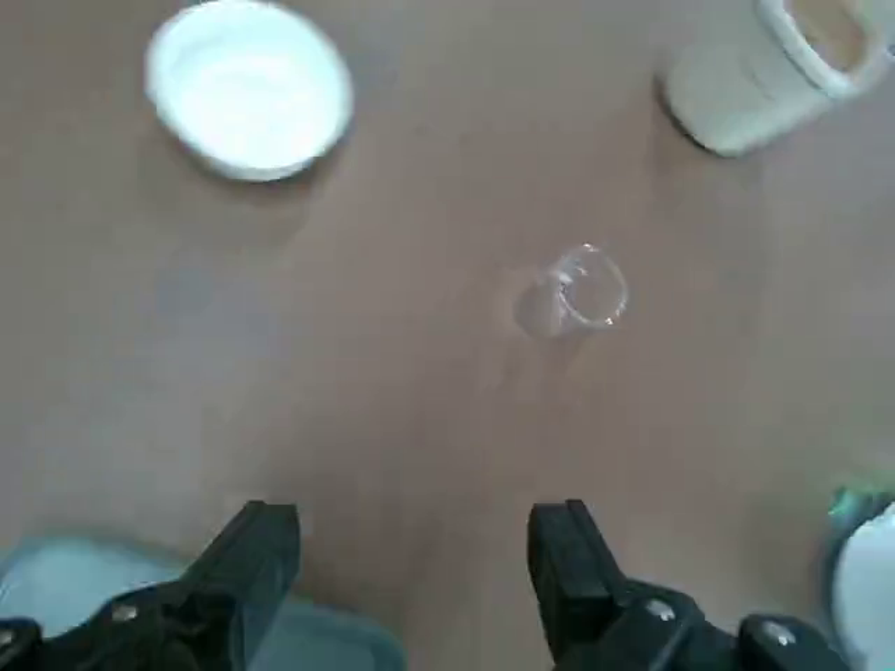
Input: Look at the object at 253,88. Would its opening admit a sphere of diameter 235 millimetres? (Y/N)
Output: N
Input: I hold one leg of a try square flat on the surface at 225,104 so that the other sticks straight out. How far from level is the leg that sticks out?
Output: 84 degrees
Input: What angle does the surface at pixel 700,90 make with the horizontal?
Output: 86 degrees
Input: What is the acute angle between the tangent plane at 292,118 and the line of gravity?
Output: 51 degrees
